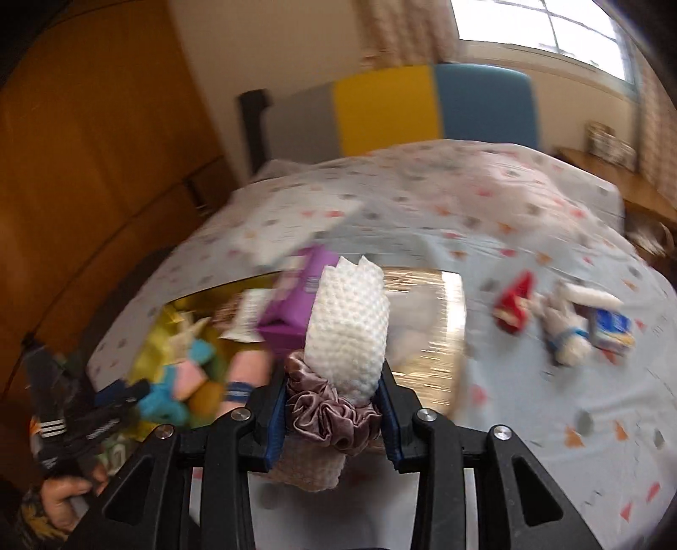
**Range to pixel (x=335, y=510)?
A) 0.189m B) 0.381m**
A

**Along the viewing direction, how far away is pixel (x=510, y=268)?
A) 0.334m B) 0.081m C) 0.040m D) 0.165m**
A

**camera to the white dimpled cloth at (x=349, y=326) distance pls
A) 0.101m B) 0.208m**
A

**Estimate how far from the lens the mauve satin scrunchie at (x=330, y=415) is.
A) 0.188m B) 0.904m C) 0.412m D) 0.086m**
D

